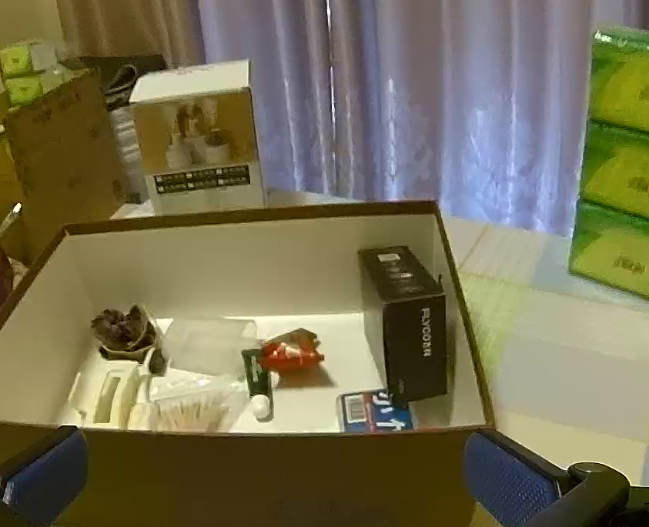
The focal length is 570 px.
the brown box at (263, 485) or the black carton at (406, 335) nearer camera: The brown box
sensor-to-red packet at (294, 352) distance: 45.9 centimetres
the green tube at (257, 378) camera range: 46.4 centimetres
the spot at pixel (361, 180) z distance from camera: 165.3 centimetres
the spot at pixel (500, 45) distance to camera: 131.1 centimetres
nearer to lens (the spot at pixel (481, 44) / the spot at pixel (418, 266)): The spot at pixel (418, 266)
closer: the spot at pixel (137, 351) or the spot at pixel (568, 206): The spot at pixel (137, 351)
